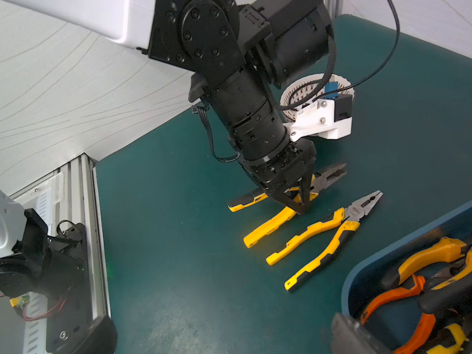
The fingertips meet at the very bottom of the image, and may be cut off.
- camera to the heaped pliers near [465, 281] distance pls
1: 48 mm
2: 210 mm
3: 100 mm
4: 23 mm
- 2
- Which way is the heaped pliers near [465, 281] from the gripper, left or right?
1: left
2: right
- 2
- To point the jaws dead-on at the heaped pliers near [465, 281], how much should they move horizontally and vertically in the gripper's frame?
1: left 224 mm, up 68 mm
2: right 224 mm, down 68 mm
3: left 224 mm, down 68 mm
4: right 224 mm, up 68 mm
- 2
